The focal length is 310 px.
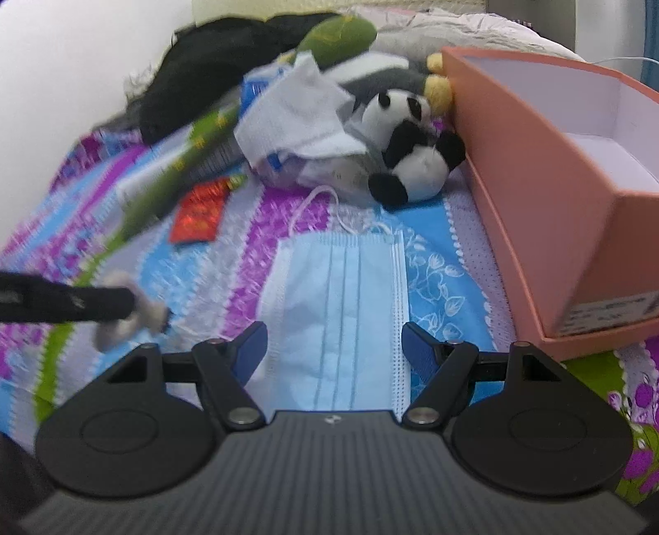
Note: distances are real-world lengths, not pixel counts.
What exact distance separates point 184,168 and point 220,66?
33.7cm

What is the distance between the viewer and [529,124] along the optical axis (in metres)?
0.13

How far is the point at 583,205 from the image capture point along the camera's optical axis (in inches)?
3.46

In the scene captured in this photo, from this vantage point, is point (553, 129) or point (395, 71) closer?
point (553, 129)

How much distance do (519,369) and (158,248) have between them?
33.2 cm

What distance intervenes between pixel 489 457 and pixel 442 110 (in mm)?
326

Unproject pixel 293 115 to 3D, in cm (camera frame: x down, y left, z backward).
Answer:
(-13.6, 4.0, -27.7)

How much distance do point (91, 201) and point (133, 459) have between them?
0.60m

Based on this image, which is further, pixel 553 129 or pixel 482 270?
pixel 482 270

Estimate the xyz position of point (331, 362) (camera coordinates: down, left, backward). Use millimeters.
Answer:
(63, 2, -171)

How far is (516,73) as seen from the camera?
295mm

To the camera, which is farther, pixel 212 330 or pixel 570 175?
pixel 212 330

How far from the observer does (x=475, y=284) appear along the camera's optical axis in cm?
17.5

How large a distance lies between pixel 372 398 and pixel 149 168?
1.273 feet

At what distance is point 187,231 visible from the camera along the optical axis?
28.9cm

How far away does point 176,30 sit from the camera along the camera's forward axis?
1.45 m

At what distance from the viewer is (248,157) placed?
29.4cm

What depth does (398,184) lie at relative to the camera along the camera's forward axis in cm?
25.7

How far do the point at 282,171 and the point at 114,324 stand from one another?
21.3 centimetres

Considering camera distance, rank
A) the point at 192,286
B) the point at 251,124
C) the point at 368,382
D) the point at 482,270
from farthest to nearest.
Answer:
the point at 251,124
the point at 192,286
the point at 482,270
the point at 368,382

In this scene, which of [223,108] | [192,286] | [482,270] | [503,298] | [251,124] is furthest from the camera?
[223,108]

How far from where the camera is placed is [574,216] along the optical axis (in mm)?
96

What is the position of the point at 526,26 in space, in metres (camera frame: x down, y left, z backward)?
(-1.450, -1.220, -1.236)
